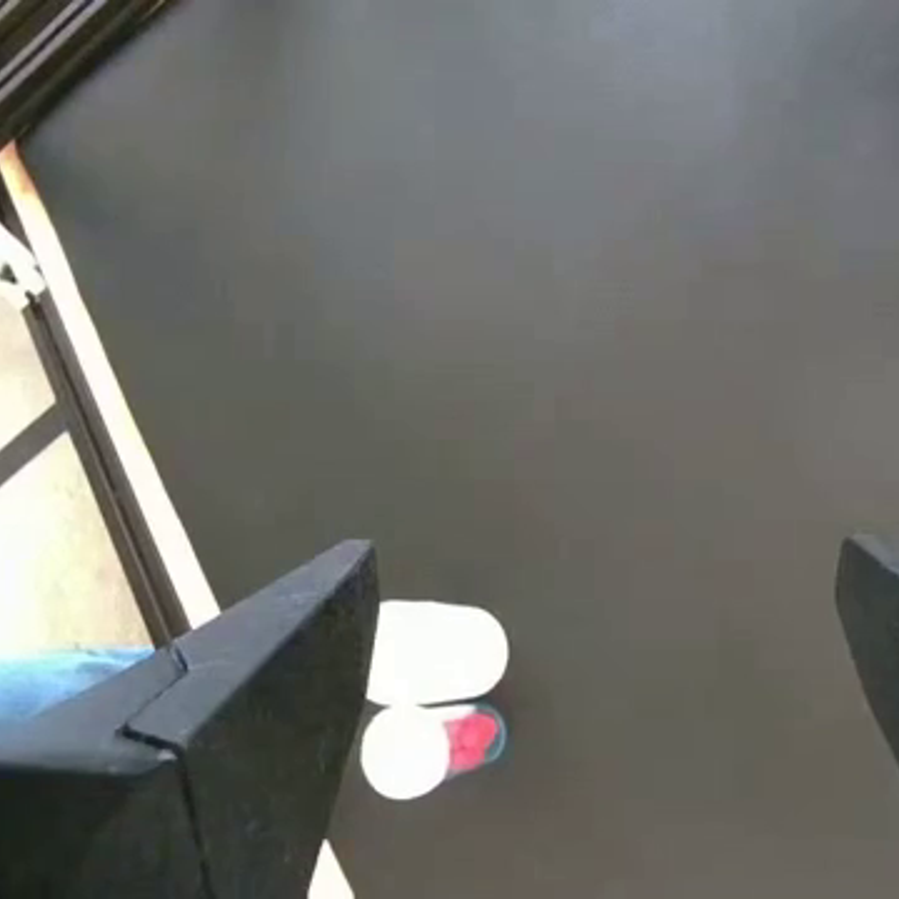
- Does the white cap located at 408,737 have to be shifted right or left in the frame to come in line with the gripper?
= right
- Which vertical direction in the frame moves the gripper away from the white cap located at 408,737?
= up
